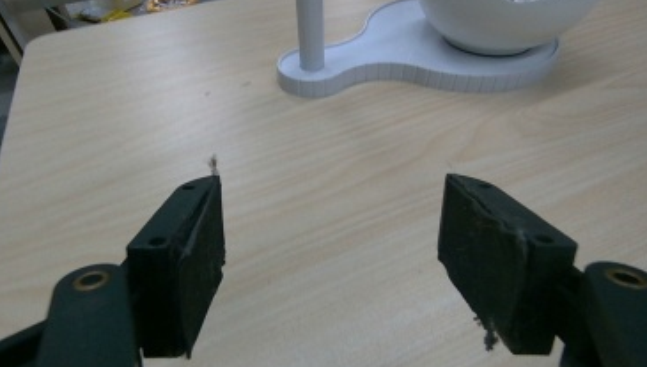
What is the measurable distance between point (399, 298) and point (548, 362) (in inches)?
2.61

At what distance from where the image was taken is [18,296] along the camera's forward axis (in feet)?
0.615

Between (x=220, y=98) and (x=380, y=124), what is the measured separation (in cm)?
13.2

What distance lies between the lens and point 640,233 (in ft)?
0.727

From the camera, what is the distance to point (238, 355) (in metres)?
0.170

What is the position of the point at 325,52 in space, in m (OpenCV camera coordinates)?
(0.001, -0.114, 0.333)

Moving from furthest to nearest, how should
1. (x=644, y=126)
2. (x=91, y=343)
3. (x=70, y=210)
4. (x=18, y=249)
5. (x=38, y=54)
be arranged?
(x=38, y=54) > (x=644, y=126) > (x=70, y=210) > (x=18, y=249) > (x=91, y=343)

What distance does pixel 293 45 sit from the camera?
376mm

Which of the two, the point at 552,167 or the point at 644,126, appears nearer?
the point at 552,167

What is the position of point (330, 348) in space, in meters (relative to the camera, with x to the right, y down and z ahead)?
(0.003, 0.073, 0.173)

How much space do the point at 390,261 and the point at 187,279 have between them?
0.148 m

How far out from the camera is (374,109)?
300mm

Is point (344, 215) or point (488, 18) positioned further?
point (488, 18)

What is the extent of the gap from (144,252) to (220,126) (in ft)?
0.755

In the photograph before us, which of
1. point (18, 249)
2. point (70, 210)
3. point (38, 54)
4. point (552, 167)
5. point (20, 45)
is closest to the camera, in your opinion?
point (18, 249)

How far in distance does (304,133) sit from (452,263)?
0.194m

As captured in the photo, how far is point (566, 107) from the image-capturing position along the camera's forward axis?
30.6 cm

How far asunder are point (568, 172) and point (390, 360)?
0.572 feet

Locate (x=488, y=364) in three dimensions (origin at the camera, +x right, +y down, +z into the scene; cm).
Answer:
(7.1, 7.8, 17.0)

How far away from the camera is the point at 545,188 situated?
0.244m

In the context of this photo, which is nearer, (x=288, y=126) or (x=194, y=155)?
(x=194, y=155)

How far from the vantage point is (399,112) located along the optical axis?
0.974 ft

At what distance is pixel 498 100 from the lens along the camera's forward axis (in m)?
0.311
